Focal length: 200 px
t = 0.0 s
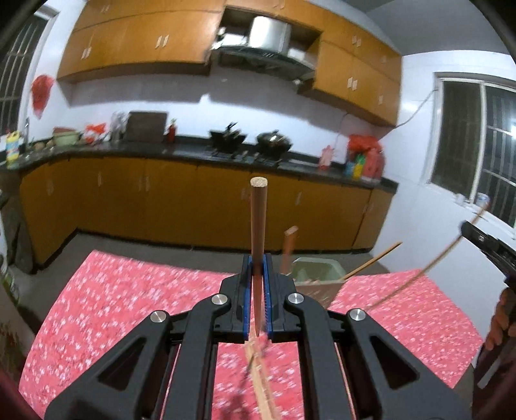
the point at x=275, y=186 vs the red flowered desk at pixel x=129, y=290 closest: the red flowered desk at pixel x=129, y=290
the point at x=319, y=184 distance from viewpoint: 1.55 m
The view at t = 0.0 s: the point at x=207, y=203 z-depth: 1.42 m
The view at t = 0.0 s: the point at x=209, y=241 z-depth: 1.55 m
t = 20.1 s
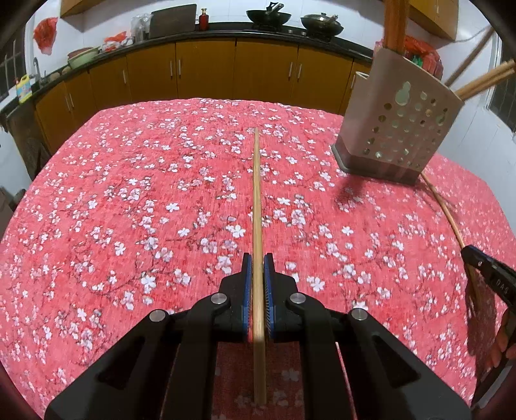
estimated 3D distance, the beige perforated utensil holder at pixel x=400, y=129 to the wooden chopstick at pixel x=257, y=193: 0.17 m
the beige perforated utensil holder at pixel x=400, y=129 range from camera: 0.16 m
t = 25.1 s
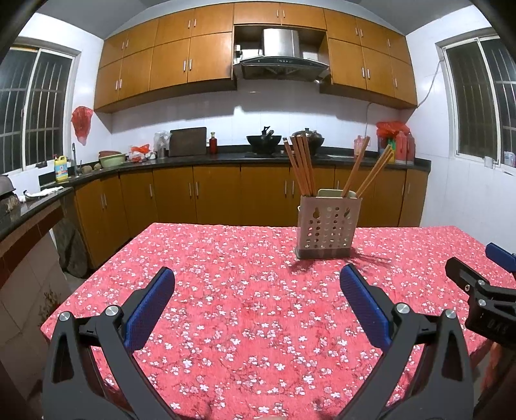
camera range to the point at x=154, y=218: 1.65 m
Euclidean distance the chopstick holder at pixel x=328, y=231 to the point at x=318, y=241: 0.03 m
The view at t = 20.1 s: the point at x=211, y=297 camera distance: 0.08 m
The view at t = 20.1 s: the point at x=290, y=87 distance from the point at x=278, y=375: 1.40 m
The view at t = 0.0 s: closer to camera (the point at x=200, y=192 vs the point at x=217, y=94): the point at x=200, y=192
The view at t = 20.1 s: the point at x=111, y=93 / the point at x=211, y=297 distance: 1.68 m
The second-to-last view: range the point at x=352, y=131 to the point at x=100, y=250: 0.26 m
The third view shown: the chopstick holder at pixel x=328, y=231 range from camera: 0.41 m
